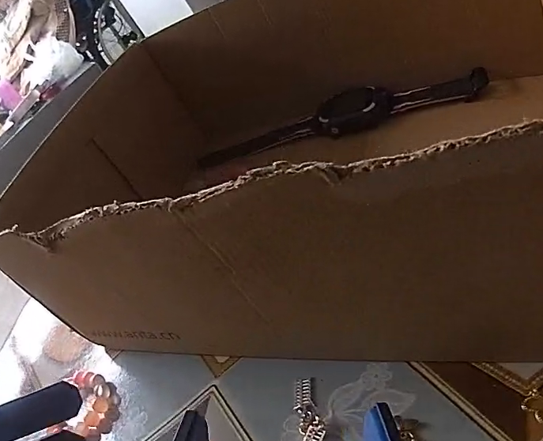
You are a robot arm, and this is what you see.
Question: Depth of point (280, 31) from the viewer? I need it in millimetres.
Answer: 335mm.

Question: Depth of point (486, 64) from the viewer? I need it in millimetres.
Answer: 299mm.

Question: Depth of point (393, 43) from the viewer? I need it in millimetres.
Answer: 313mm.

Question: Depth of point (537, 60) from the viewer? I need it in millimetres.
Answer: 281mm.

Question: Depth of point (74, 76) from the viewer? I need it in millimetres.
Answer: 1581mm.

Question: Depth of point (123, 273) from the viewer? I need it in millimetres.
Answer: 203mm.

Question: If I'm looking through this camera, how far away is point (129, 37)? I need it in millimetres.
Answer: 2271mm.

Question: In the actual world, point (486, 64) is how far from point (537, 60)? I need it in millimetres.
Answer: 36mm.

